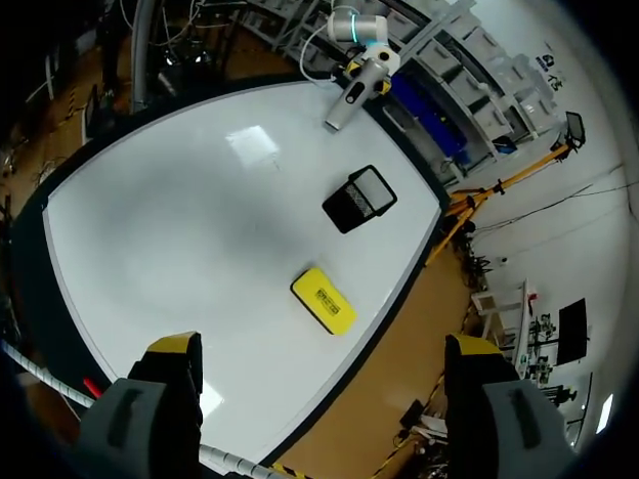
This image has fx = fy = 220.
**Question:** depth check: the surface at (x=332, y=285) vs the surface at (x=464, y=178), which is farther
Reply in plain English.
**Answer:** That's the surface at (x=464, y=178).

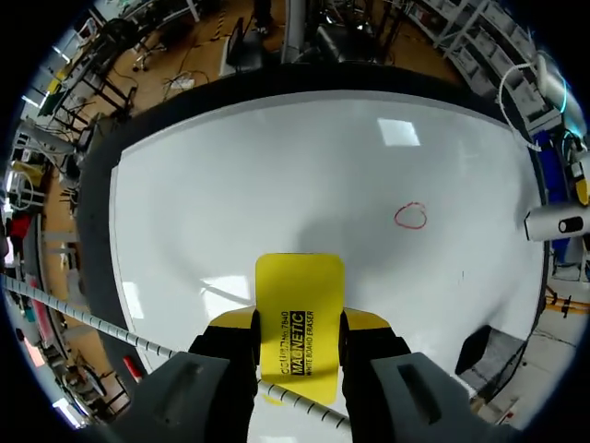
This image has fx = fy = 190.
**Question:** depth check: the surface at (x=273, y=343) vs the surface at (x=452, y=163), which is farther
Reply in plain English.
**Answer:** That's the surface at (x=452, y=163).

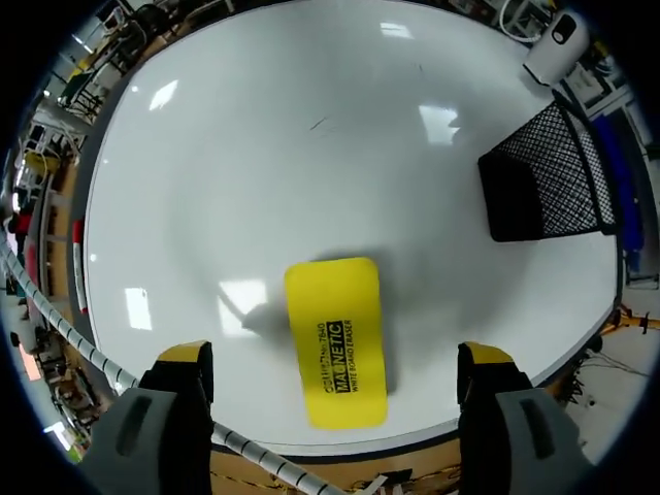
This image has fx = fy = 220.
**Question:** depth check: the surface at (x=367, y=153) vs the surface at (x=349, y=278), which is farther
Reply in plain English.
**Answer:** That's the surface at (x=367, y=153).

